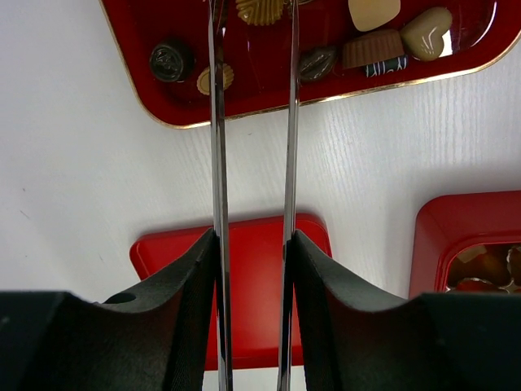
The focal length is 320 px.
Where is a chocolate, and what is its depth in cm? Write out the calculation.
Pixel: (373, 49)
Edge pixels: (341, 56), (401, 40)
Size in the image = sqrt((401 - 341)**2 + (56 - 40)**2) = 62 px
Physical size ~ 3.5 cm
Depth = focal length * physical size / size in the image = 320 * 3.5 / 62 = 18.1 cm
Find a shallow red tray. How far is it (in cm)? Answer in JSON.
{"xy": [138, 32], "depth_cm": 21.2}
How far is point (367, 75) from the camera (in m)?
0.201
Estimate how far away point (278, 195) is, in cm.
26.3
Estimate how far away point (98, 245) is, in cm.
31.2
